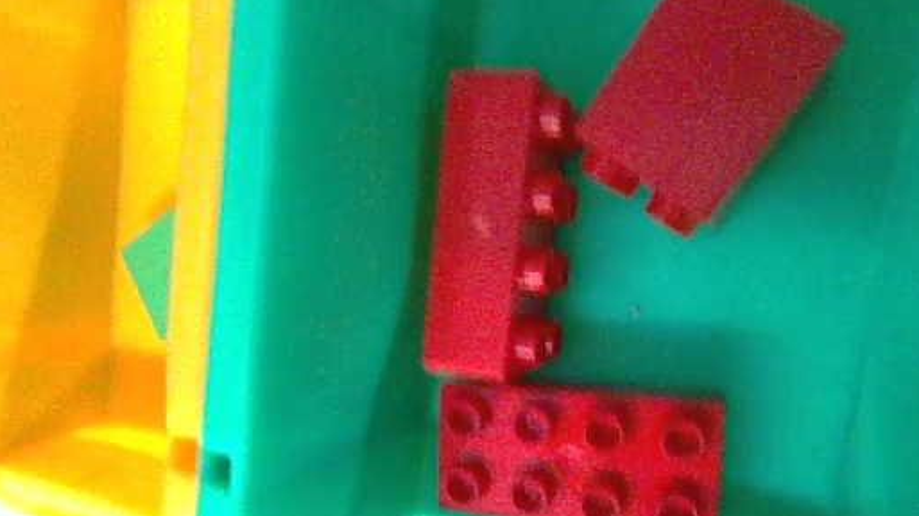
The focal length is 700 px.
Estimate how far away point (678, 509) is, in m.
0.148
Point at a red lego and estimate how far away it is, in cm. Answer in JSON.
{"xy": [730, 56], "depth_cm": 12.5}
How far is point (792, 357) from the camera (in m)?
0.154
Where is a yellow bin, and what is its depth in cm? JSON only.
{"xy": [52, 56], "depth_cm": 19.7}
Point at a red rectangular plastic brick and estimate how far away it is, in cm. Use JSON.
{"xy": [507, 194], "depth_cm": 14.4}
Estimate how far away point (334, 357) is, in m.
0.138
